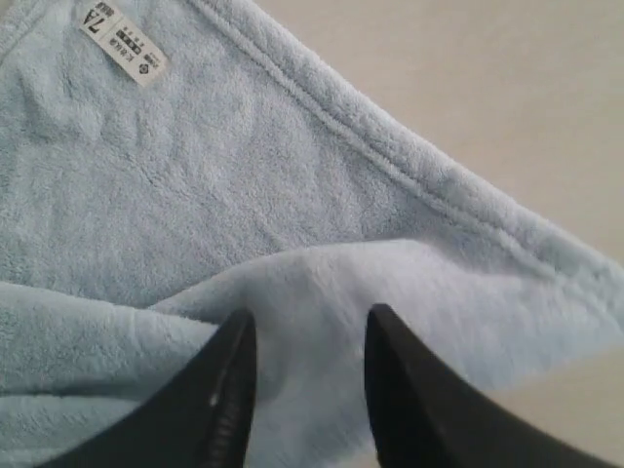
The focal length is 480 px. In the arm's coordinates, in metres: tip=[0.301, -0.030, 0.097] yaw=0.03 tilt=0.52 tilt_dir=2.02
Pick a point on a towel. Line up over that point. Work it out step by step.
Towel: pixel (200, 194)
Spot straight below the gripper: (352, 311)
Error right in the image ~ -0.073 m
Error up in the image ~ 0.052 m
Image right, in the arm's axes = (cos(yaw), sin(yaw)) = (cos(0.03), sin(0.03)) = (1.000, 0.030)
Image up, in the arm's axes = (-sin(yaw), cos(yaw)) = (-0.030, 1.000)
Move = error right * image right + error up * image up = -0.073 * (1.000, 0.030) + 0.052 * (-0.030, 1.000) = (-0.075, 0.050) m
Target = tip + move = (0.301, -0.030) + (-0.075, 0.050) = (0.226, 0.020) m
Distance to move = sqrt((-0.075)**2 + 0.050**2) = 0.090 m
Lined up before the move (within 0.02 m)? 0.090 >= 0.02, so no
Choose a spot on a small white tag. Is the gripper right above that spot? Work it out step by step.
Small white tag: pixel (104, 23)
Spot straight below the gripper: (352, 311)
Error right in the image ~ -0.132 m
Error up in the image ~ 0.143 m
Image right, in the arm's axes = (cos(yaw), sin(yaw)) = (cos(0.03), sin(0.03)) = (1.000, 0.030)
Image up, in the arm's axes = (-sin(yaw), cos(yaw)) = (-0.030, 1.000)
Move = error right * image right + error up * image up = -0.132 * (1.000, 0.030) + 0.143 * (-0.030, 1.000) = (-0.136, 0.139) m
Target = tip + move = (0.301, -0.030) + (-0.136, 0.139) = (0.165, 0.109) m
Distance to move = sqrt((-0.136)**2 + 0.139**2) = 0.194 m
Lined up (within 0.02 m)? 0.194 >= 0.02, so no
